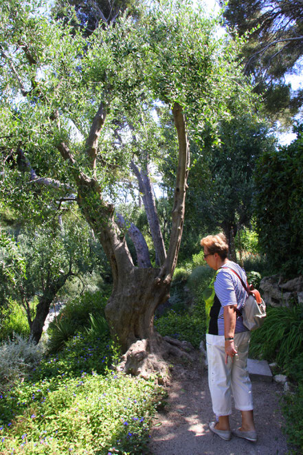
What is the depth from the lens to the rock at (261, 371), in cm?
417.6
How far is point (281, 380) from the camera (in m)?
4.008
